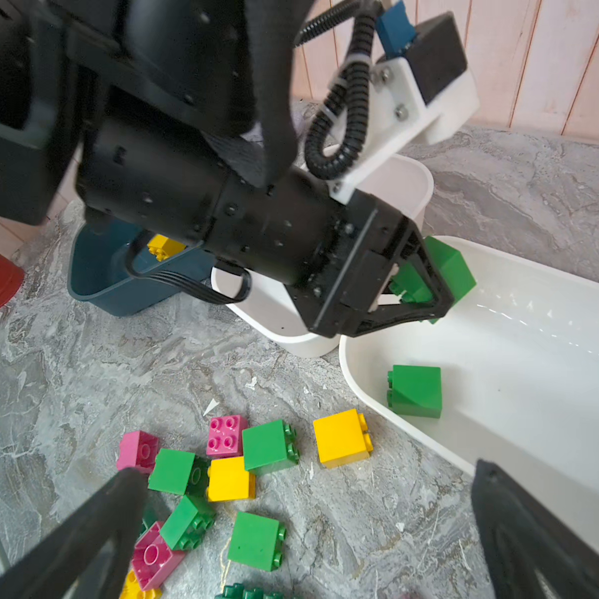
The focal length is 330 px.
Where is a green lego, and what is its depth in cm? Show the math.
Position in the image: (271, 454)
Edges: (243, 454), (294, 441)
Size in the image = sqrt((294 - 243)**2 + (454 - 441)**2) = 53 px
Real size ~ 4.5 cm
Depth = focal length * real size / size in the image = 330 * 4.5 / 53 = 28.0 cm
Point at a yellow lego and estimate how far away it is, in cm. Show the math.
Position in the image: (344, 444)
Edges: (317, 445), (366, 432)
Size in the image = sqrt((366 - 317)**2 + (445 - 432)**2) = 51 px
Real size ~ 4.2 cm
Depth = focal length * real size / size in the image = 330 * 4.2 / 51 = 27.2 cm
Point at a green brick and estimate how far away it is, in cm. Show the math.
Position in the image: (257, 539)
Edges: (232, 536), (281, 547)
Size in the image = sqrt((281 - 232)**2 + (547 - 536)**2) = 50 px
Real size ~ 4.1 cm
Depth = focal length * real size / size in the image = 330 * 4.1 / 50 = 27.1 cm
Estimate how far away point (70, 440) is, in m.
0.380
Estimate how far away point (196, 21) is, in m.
0.092
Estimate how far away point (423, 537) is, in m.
0.252
